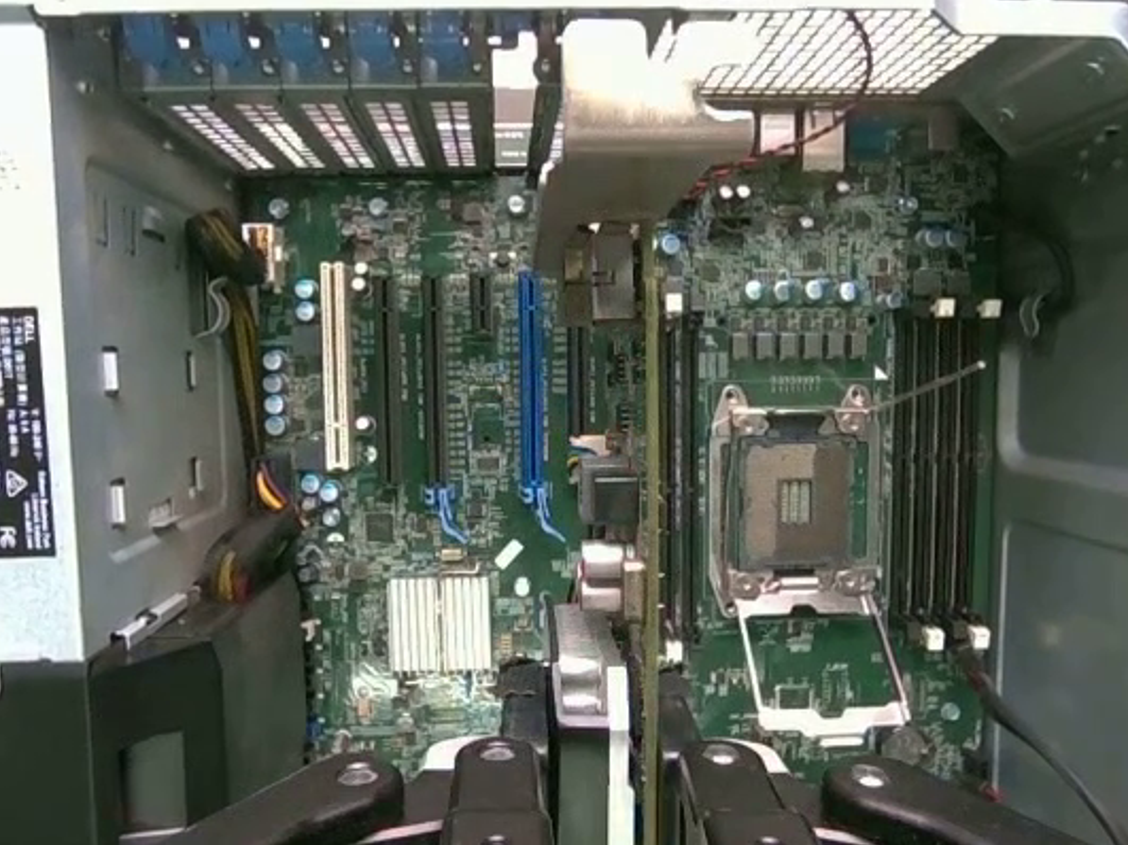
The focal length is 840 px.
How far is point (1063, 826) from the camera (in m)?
0.33
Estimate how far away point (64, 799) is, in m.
0.22
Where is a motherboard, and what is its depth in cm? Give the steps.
Pixel: (455, 417)
Endpoints: (266, 449), (990, 449)
Apparent size = 990 - 266 = 724 px
Real size ≈ 31.9 cm
Distance = focal length × real size / apparent size = 840 × 31.9 / 724 = 37.0 cm
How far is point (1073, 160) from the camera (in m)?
0.31
